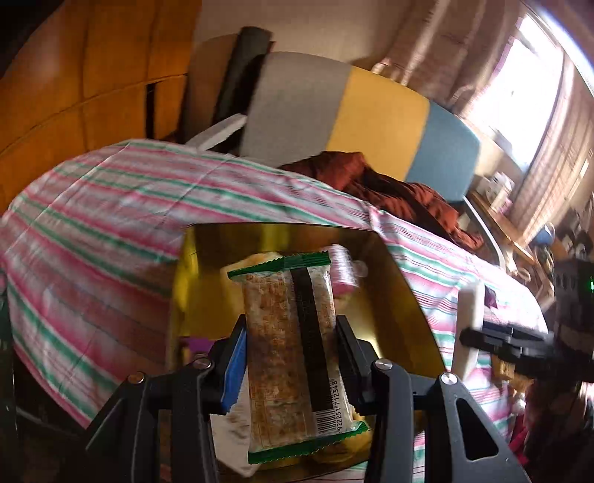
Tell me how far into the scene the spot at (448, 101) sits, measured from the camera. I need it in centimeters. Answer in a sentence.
The picture puts the spot at (448, 101) at a depth of 72.8 cm.
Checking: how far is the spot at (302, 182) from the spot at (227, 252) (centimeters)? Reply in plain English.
Straight-line distance, the spot at (302, 182) to the spot at (227, 252): 26.3 cm.
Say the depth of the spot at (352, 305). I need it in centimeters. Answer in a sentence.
From where the picture was taken, the spot at (352, 305) is about 29.6 cm away.
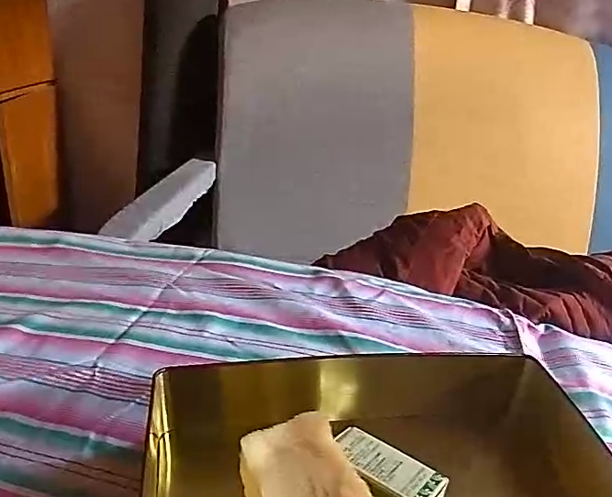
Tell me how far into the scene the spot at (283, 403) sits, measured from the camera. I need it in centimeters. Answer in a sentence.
The picture puts the spot at (283, 403) at a depth of 36.3 cm.
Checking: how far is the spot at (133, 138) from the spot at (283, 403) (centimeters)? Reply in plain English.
Straight-line distance, the spot at (133, 138) to the spot at (283, 403): 118.0 cm.
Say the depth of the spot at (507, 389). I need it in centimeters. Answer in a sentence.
From where the picture was taken, the spot at (507, 389) is about 39.2 cm away.
